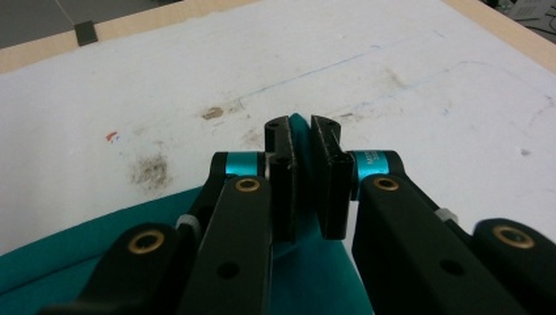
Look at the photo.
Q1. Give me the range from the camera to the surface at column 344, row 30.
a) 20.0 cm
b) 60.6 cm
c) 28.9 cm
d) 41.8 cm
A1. c

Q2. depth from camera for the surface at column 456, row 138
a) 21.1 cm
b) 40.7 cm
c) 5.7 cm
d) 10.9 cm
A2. a

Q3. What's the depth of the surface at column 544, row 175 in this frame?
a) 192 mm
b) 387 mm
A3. a

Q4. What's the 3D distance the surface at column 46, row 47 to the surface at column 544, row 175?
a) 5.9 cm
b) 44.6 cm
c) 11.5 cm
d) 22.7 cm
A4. b

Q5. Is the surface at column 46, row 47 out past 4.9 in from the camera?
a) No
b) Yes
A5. b

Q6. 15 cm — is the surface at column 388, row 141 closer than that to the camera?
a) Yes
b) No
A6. b

